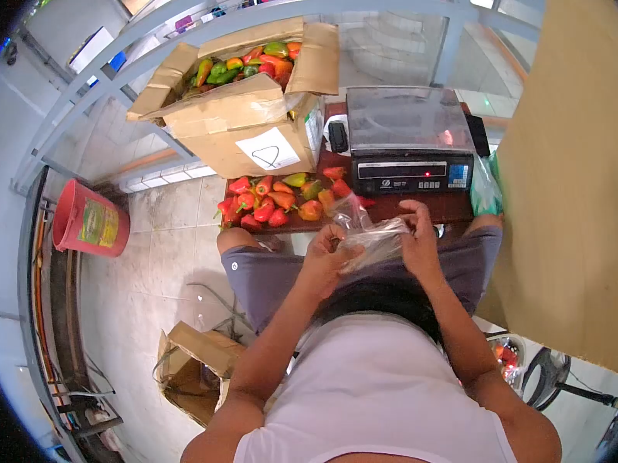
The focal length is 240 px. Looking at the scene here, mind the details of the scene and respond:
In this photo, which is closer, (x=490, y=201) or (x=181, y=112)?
(x=181, y=112)

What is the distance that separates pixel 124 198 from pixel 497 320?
8.221 feet

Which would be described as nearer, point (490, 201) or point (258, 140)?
point (258, 140)

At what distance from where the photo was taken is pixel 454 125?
51.1cm

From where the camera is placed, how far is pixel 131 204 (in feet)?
4.931

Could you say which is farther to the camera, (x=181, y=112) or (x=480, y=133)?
(x=480, y=133)

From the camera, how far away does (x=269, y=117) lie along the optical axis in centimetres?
41.8

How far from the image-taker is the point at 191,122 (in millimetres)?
435

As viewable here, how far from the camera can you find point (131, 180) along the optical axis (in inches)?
54.69

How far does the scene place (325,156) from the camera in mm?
687

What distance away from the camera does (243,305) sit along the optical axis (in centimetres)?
54.3

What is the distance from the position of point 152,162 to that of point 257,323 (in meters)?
1.324

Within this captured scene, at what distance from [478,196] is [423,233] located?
0.930 feet

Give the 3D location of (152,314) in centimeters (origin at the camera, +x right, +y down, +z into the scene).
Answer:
(-100.4, 53.6, 121.2)

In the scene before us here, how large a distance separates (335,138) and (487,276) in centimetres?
56.9

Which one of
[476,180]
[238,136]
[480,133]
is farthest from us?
[480,133]

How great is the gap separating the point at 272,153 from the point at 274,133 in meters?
0.079

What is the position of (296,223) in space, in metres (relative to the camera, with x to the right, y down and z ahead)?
(-0.033, -0.021, 0.636)

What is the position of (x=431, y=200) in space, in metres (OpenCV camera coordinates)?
(0.342, -0.085, 0.599)

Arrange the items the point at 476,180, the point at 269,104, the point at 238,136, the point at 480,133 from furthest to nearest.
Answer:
the point at 480,133 → the point at 476,180 → the point at 238,136 → the point at 269,104

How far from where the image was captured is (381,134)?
54.7 centimetres

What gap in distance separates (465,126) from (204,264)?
1.302 m

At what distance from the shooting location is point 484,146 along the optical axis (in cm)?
58.8
